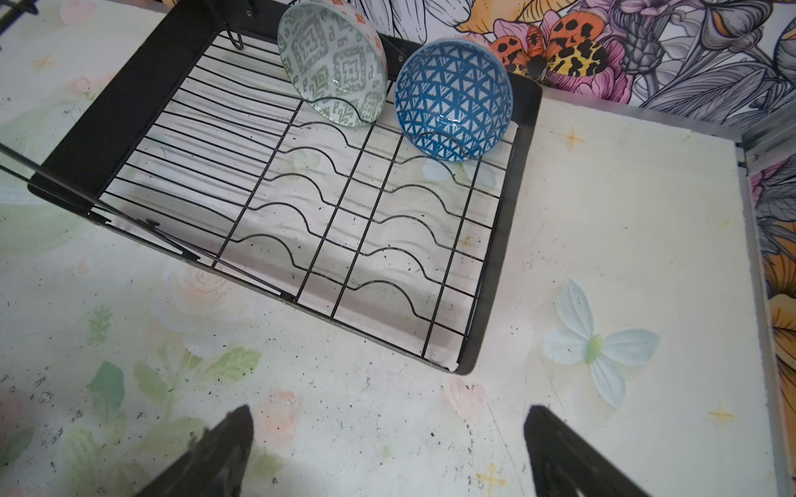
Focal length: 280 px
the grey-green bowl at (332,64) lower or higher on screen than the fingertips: Higher
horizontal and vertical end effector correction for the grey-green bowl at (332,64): 6.3 cm left and 13.6 cm up
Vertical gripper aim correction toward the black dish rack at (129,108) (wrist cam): Up
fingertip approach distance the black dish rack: 27.3 cm
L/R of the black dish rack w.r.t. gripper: Left
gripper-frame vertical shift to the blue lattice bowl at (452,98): 10.1 cm up
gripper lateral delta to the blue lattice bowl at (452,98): 7.3 cm right
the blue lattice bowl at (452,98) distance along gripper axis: 28.8 cm
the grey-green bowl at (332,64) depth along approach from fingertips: 33.0 cm
